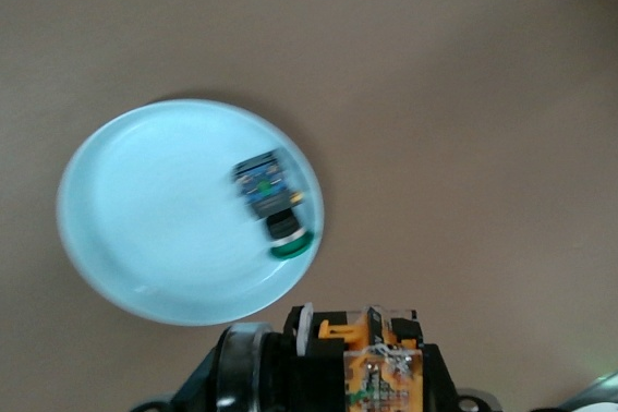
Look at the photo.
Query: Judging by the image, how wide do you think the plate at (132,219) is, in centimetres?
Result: 18.8 centimetres.
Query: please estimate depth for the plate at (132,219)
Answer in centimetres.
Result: 32.1 centimetres.
